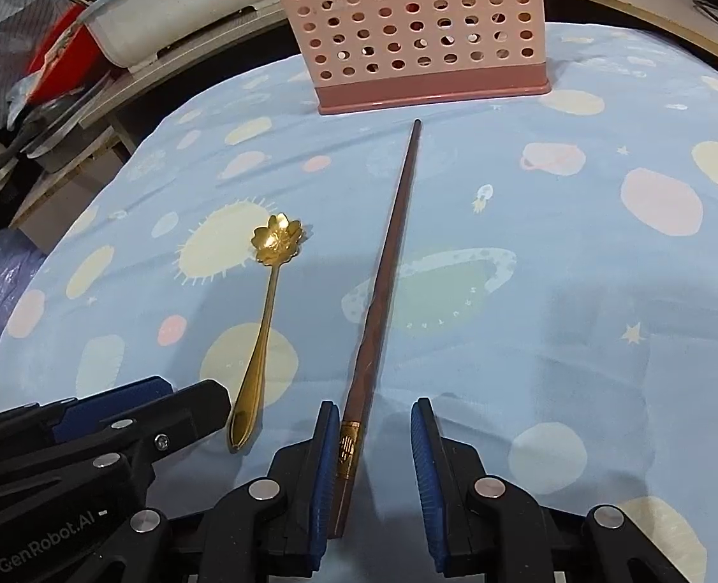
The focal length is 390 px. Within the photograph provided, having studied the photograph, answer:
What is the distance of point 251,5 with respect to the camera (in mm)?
558

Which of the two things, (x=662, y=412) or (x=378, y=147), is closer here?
(x=662, y=412)

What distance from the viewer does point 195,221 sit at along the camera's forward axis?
9.75 inches

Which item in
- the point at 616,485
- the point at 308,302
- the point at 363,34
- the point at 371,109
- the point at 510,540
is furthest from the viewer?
the point at 371,109

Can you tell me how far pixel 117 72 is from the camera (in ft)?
2.166

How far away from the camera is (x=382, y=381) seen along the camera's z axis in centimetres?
14.0

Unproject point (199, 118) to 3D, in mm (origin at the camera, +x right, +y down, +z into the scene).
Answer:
(-182, -199, 396)

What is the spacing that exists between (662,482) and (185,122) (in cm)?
51.4

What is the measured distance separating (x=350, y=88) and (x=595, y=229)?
0.211 m

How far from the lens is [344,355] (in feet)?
0.497

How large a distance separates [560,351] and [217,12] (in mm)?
747

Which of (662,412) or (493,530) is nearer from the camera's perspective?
(493,530)

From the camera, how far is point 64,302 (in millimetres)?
248

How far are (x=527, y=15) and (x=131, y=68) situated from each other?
71.1 centimetres

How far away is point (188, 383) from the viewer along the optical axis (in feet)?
0.539

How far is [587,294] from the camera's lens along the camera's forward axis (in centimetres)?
13.7

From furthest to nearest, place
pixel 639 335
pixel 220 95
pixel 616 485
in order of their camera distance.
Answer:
1. pixel 220 95
2. pixel 639 335
3. pixel 616 485

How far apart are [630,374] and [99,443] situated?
16.6cm

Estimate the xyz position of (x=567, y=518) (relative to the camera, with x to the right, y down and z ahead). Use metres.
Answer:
(0.045, 0.049, 0.067)

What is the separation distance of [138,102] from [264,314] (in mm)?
636

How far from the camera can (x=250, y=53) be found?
58.6cm

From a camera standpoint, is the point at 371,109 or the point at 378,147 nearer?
the point at 378,147

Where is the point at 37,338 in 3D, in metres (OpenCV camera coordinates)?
(-0.256, 0.031, 0.235)
